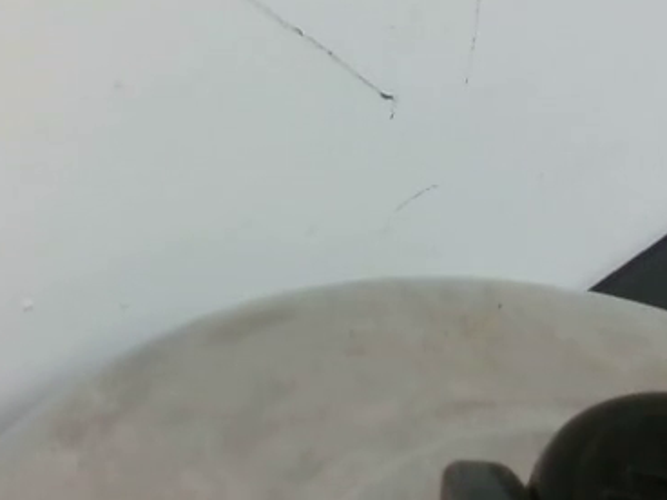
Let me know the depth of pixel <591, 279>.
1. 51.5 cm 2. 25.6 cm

1

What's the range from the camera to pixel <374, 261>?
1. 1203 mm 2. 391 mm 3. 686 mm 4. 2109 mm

2

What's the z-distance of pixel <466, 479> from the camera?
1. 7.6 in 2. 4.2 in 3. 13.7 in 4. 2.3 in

2

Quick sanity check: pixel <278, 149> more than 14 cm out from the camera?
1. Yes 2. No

1

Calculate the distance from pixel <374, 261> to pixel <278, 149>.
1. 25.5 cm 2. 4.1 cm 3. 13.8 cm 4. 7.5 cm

4

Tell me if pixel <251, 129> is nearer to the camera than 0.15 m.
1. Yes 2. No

2

